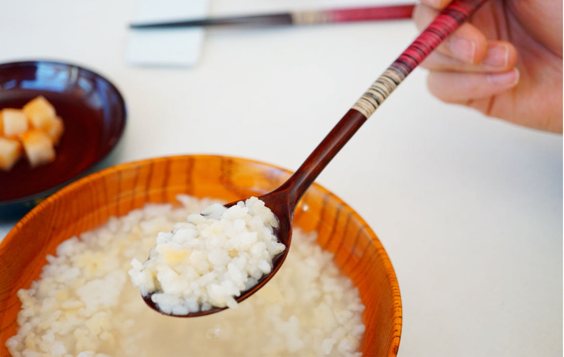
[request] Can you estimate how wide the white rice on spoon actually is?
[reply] About 3.4 centimetres.
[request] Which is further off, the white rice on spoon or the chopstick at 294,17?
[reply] The chopstick.
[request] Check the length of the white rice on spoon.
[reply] About 5.1 centimetres.
